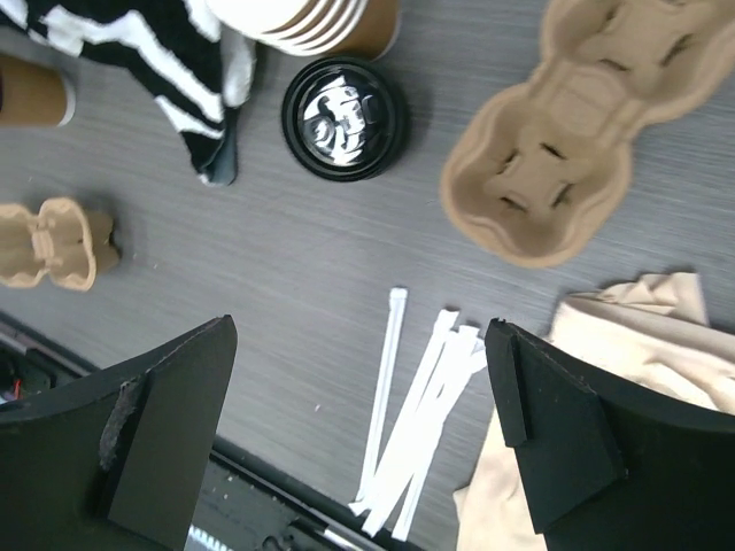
<question>what depth is pixel (583, 254) at
Give it in millimeters.</question>
<answer>338 millimeters.</answer>
<question>I need to know if pixel (142, 470) is closer than 140 millimeters to the camera.</question>
<answer>Yes.</answer>
<question>Quick one: depth of pixel (57, 35), in millimeters?</question>
<answer>396 millimeters.</answer>
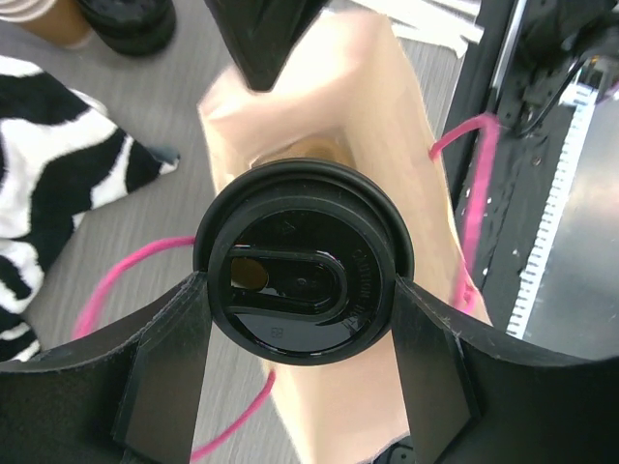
<question>what depth is pixel (433, 128) at
Give it in millimeters.</question>
<answer>456 millimeters.</answer>
<question>I need to know if pixel (95, 237) is closer than 900 millimeters to the camera.</question>
<answer>Yes.</answer>
<question>Quick one: depth of pixel (387, 254), in millimeters?</question>
<answer>133 millimeters.</answer>
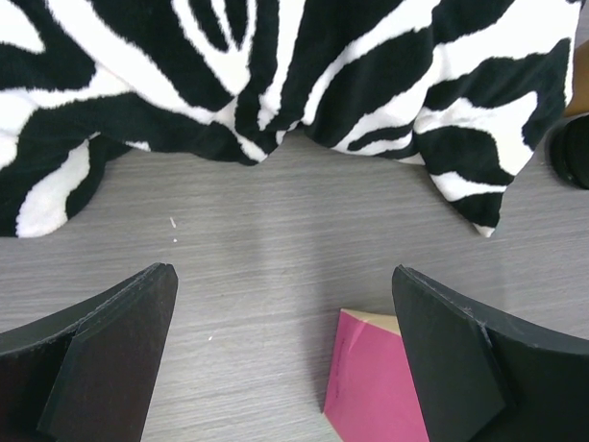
<question>what depth is pixel (380, 33) at
Give it in millimeters.</question>
<answer>257 millimeters.</answer>
<question>I need to know if pixel (419, 117) is closer than 200 millimeters to the camera.</question>
<answer>No.</answer>
<question>Quick one: depth of pixel (227, 120), in millimeters?</question>
<answer>326 millimeters.</answer>
